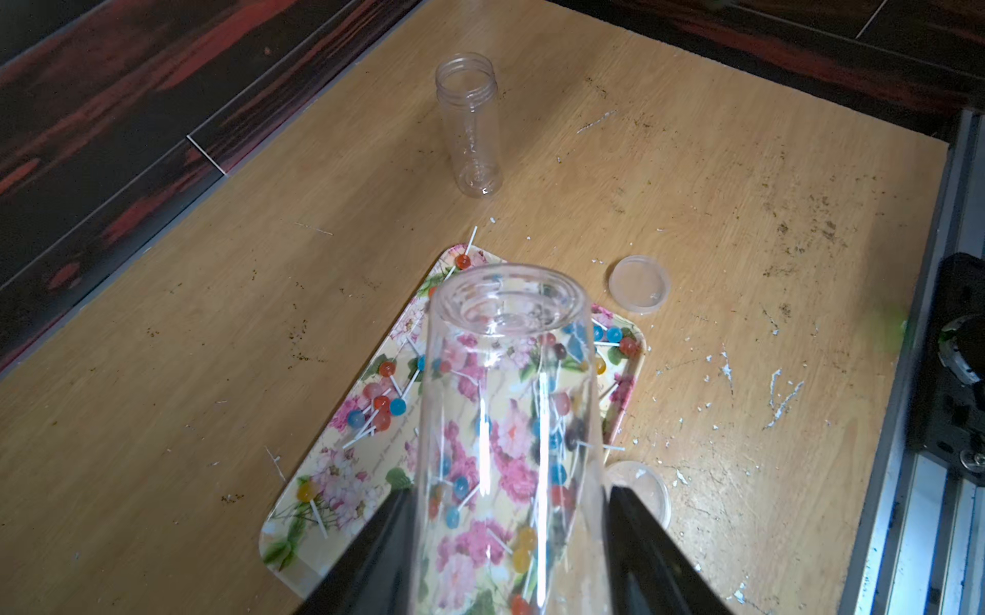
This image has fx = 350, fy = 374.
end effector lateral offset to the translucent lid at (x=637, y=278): 13.2 cm right
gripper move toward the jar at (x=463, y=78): 3.6 cm left; 12.3 cm up; 29.0 cm forward
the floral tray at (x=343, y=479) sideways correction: 13.1 cm left
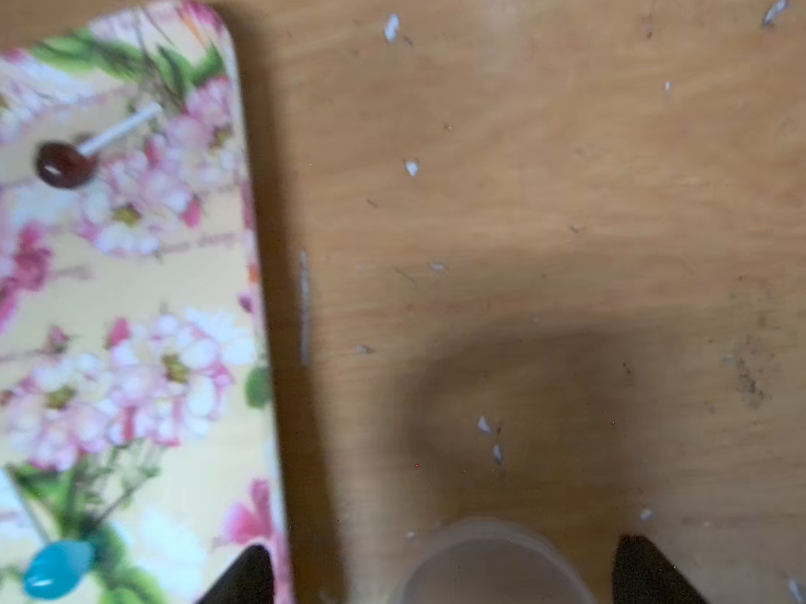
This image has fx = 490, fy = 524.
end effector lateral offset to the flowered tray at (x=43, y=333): 12.5 cm left
